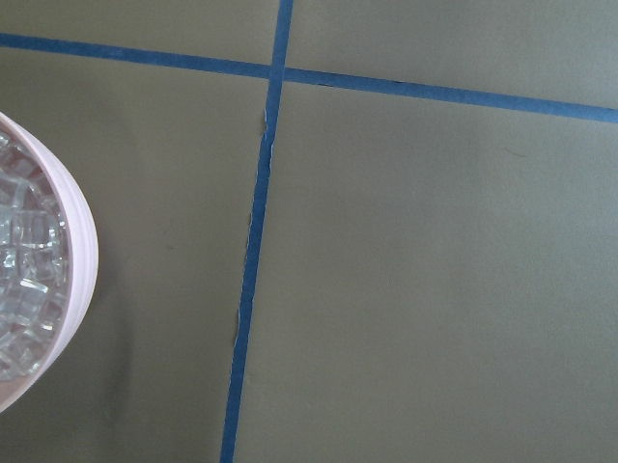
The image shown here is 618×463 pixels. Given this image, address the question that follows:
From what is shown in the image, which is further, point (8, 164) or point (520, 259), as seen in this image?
point (520, 259)

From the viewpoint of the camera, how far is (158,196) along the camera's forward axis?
334mm

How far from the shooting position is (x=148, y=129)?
0.333 meters

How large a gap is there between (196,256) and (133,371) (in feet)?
0.326

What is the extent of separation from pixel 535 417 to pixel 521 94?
24.3cm

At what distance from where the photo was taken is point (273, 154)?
1.094 feet

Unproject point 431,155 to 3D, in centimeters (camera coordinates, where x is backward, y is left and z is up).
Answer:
(-33.3, -9.0, 5.5)

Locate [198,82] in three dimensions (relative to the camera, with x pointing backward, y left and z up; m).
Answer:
(-0.333, 0.083, 0.110)

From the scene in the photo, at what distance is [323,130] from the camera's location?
0.333 metres

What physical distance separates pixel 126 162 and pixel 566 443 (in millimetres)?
393

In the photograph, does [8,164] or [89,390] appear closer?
[8,164]

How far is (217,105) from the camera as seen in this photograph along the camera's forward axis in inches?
13.10

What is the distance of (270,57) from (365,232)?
0.488ft

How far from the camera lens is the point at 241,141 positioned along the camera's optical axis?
33.3 cm

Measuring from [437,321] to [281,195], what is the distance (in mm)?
151

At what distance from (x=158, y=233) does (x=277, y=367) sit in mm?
134

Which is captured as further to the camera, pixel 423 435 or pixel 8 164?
pixel 423 435

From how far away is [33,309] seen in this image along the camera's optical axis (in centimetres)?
27.5

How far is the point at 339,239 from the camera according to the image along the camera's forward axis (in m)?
0.334

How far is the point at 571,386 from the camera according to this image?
1.100 feet

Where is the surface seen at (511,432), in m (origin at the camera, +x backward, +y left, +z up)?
(-0.336, -0.152, -0.153)
